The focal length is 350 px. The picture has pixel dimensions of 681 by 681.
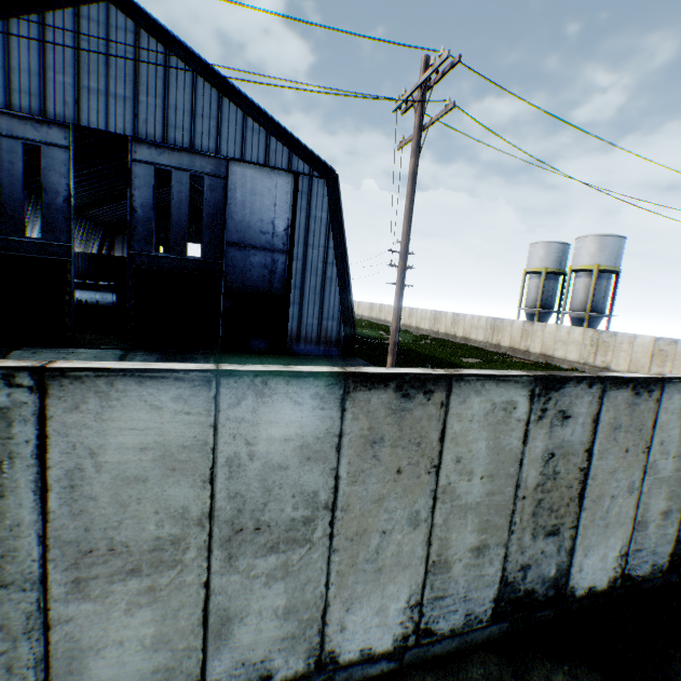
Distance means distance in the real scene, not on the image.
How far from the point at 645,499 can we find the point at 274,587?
5669 millimetres

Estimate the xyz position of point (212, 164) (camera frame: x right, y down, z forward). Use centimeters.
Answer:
(-677, -928, 1820)

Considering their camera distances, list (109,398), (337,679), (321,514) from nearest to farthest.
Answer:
(109,398) < (321,514) < (337,679)

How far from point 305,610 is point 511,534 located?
2716 mm

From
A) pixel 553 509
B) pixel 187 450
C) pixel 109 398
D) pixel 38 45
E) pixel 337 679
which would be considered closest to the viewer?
pixel 109 398

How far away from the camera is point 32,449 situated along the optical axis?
2.63m

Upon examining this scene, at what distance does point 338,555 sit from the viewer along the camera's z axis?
366cm

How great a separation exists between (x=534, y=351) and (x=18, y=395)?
119 feet

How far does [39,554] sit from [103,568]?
0.48 m

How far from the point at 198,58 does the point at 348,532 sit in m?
22.2

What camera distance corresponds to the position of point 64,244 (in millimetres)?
16690

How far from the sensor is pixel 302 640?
12.1 ft

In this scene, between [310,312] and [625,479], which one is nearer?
[625,479]

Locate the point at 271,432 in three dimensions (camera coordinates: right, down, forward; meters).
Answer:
(-0.64, 0.85, 3.22)

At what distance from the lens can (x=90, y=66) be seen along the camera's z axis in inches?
635

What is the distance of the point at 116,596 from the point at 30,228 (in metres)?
43.9

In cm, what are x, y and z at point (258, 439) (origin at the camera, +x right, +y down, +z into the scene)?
(-76, 91, 319)

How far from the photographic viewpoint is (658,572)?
5.74m

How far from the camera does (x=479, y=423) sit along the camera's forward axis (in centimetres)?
401

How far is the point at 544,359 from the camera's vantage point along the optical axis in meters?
31.3

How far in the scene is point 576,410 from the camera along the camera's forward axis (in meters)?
4.50

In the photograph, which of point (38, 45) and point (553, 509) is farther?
point (38, 45)

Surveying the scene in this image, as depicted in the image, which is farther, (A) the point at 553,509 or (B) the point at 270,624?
(A) the point at 553,509
